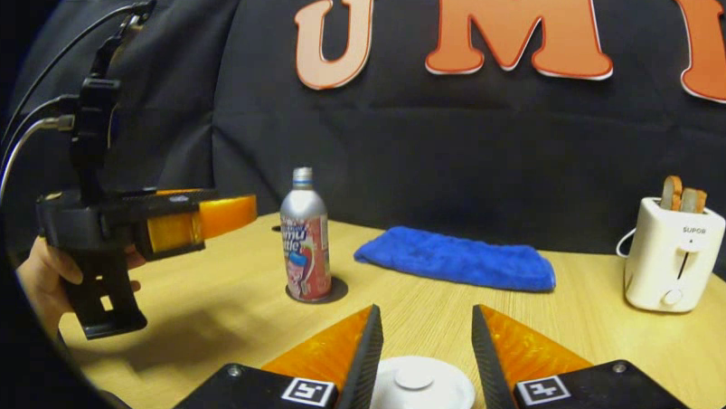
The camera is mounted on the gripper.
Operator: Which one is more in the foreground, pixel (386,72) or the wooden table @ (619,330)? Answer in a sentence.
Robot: Of pixel (386,72) and the wooden table @ (619,330), the camera is closer to the wooden table @ (619,330).
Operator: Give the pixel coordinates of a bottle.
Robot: (305,234)
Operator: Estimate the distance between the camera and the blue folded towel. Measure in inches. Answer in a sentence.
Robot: From where the picture was taken, the blue folded towel is about 19.7 inches away.
